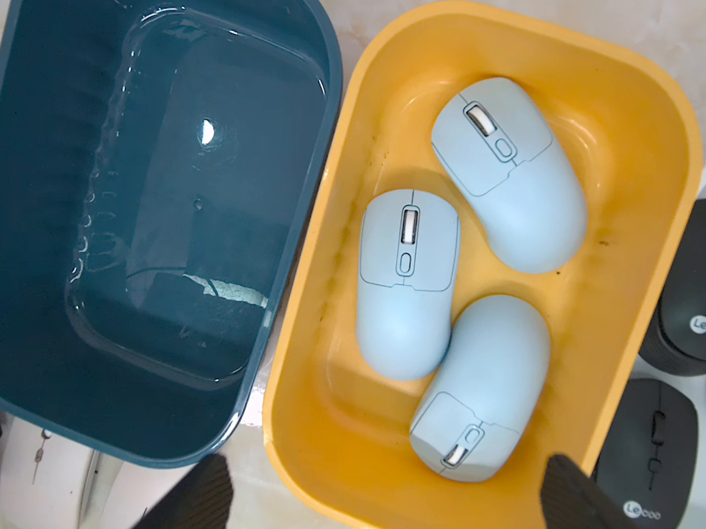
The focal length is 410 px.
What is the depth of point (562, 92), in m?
0.225
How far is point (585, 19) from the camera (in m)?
0.243
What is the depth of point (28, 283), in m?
0.229
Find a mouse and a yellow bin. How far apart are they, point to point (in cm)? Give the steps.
Mouse: pixel (503, 160), depth: about 21.3 cm
Yellow bin: pixel (617, 111), depth: about 21.3 cm
Offset in the image plane: about 6.4 cm
Depth offset = 21.3 - 21.3 = 0.0 cm
Total distance = sqrt(offset in the image plane^2 + depth offset^2) = sqrt(6.4^2 + 0.0^2) = 6.4 cm
